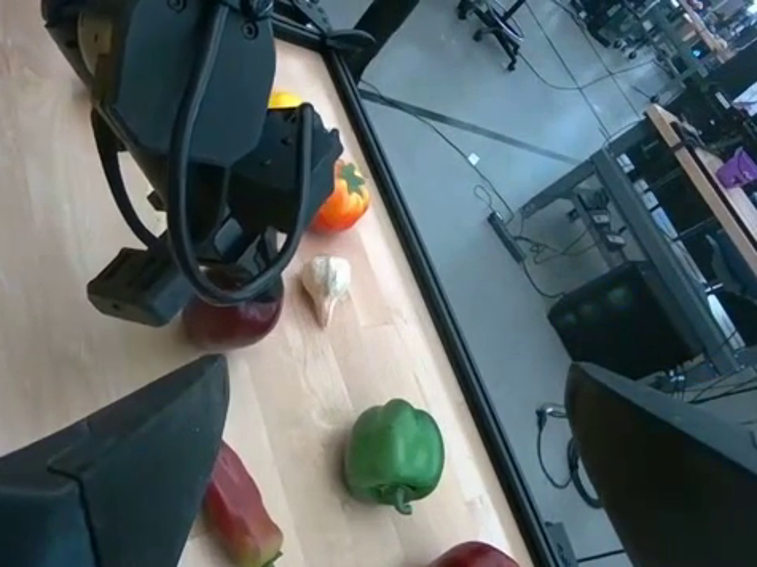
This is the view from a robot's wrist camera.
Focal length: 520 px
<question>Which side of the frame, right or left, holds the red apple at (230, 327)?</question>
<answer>left</answer>
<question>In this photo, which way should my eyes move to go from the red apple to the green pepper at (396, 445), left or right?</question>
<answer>right</answer>
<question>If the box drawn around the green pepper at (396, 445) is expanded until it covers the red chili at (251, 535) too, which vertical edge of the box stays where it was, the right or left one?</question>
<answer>right</answer>
